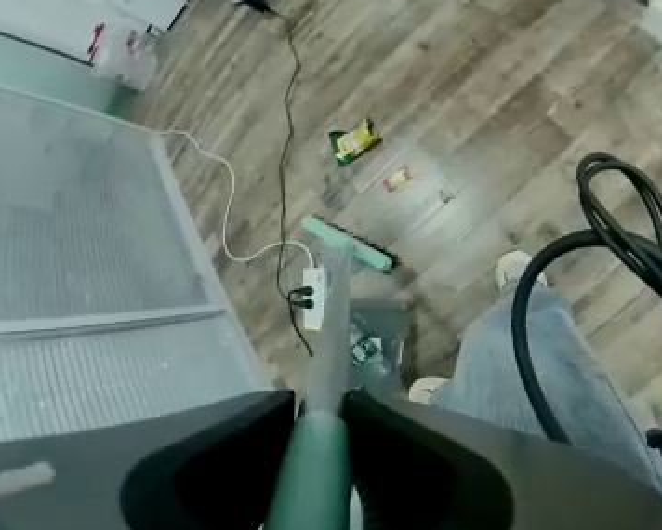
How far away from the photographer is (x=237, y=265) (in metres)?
1.10

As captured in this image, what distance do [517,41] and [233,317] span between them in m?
1.34

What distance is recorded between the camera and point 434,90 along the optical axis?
705mm

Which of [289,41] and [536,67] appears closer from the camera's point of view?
[536,67]

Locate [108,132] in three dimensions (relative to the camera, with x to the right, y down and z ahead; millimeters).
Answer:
(-1187, -702, 1174)

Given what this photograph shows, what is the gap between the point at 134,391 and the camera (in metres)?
0.65

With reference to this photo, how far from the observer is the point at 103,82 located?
1804 mm

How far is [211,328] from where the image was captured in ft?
3.28

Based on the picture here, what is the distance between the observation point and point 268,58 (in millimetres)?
1037

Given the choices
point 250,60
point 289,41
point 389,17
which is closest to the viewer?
point 389,17

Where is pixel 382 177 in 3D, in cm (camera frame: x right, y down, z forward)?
(15.0, -25.5, 79.1)

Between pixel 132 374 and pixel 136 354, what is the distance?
2.69 inches

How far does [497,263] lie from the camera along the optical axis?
0.64 m

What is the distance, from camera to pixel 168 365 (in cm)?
78.1

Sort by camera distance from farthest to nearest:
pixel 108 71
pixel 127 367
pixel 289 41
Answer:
pixel 108 71, pixel 289 41, pixel 127 367

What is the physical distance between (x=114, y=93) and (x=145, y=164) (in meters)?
1.65

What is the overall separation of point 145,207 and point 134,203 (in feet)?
0.17

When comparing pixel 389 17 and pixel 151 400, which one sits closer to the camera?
pixel 151 400

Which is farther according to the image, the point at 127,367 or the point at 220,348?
the point at 220,348

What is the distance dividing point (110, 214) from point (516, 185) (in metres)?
1.37

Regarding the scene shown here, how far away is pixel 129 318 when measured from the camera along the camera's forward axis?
0.74 m

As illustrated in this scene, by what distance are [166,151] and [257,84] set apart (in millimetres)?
761

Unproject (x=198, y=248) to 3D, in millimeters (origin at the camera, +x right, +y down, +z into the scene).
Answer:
(-599, -74, 1191)
